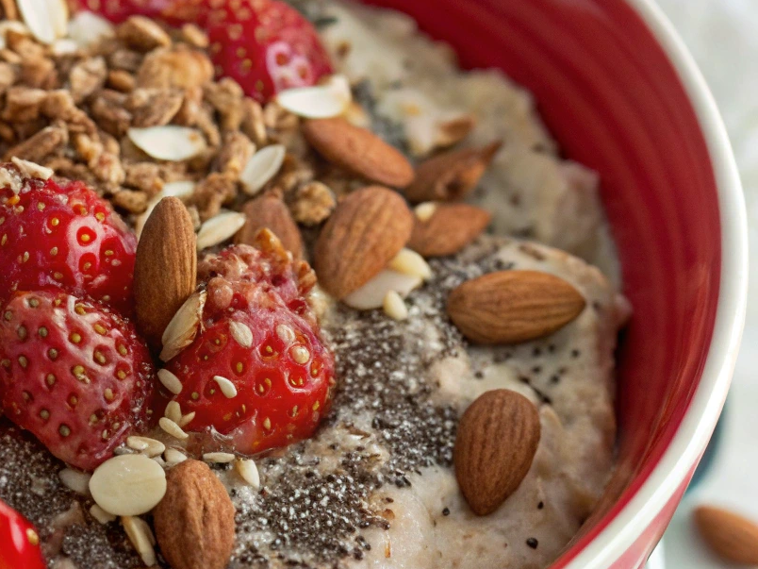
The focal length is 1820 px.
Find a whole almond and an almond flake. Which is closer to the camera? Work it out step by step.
Whole almond: at (164, 266), depth ≈ 26.9 cm
Almond flake: at (168, 142), depth ≈ 29.6 cm
Compare the depths: 26.9 < 29.6
Answer: whole almond
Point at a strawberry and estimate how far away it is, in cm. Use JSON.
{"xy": [10, 244], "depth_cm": 26.7}
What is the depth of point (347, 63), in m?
0.332
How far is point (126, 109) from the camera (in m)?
0.298
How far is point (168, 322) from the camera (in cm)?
27.0
